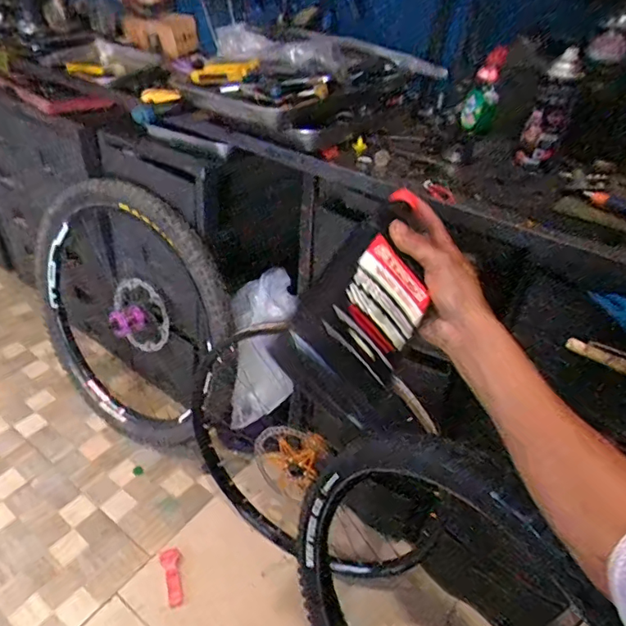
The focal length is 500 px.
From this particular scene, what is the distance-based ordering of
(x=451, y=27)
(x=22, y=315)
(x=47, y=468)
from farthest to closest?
(x=22, y=315)
(x=47, y=468)
(x=451, y=27)

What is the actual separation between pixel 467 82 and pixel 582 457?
2.502ft

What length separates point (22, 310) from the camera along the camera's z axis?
191.1 cm

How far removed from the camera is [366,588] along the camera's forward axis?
1.091 metres

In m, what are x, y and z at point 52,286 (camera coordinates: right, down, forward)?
(-0.731, -0.075, 1.407)

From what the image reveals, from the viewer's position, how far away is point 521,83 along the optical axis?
0.870 meters

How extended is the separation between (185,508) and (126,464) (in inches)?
8.72

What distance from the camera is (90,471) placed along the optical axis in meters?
1.340

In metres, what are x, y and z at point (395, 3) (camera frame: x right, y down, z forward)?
(0.177, -0.665, 1.076)

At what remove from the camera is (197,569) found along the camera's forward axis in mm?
1159

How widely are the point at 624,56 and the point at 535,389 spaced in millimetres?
608

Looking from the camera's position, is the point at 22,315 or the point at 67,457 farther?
the point at 22,315

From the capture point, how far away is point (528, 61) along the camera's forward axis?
0.836 m

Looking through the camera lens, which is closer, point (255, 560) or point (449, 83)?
point (449, 83)

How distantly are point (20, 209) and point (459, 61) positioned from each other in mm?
1609

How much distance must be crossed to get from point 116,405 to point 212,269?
564 millimetres

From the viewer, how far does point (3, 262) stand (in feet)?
6.657

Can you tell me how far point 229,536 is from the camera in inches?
48.05

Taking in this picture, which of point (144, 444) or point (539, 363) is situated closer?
point (539, 363)

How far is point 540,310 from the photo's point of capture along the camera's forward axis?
73.1 cm

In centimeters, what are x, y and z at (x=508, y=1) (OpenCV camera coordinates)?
(32.1, -51.2, 82.2)

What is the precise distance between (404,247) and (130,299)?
3.247 ft

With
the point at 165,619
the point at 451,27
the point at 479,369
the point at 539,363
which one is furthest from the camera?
the point at 165,619
